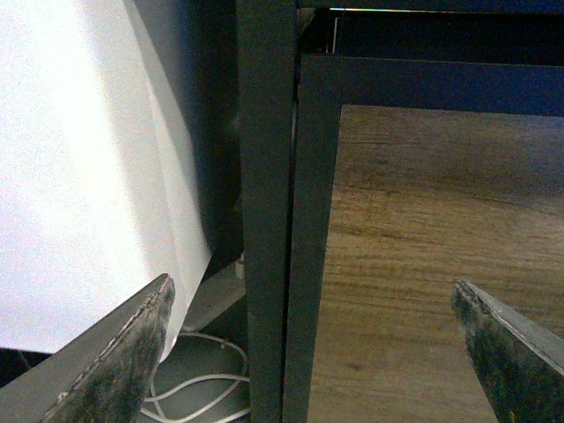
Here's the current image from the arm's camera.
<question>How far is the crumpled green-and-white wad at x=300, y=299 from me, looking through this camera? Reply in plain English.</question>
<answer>No crumpled green-and-white wad in view, so I can't say.</answer>
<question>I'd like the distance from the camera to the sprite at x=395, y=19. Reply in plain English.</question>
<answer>I can't tell, because I don't see any sprite.</answer>
